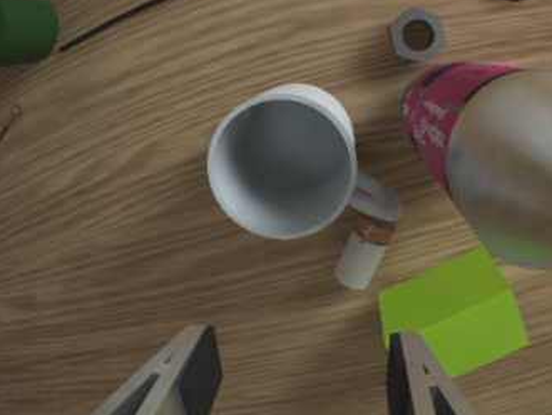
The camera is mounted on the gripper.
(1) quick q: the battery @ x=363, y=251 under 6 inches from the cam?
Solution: no
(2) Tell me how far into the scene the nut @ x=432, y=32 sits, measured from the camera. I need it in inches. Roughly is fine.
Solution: It's about 9 inches away.
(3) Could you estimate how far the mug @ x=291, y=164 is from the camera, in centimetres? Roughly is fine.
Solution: Its depth is about 29 centimetres.
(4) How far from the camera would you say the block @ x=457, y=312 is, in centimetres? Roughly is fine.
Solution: 24 centimetres from the camera.
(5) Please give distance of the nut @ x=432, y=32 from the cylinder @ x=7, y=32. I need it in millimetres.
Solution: Just about 270 millimetres.
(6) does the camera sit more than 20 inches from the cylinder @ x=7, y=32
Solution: no
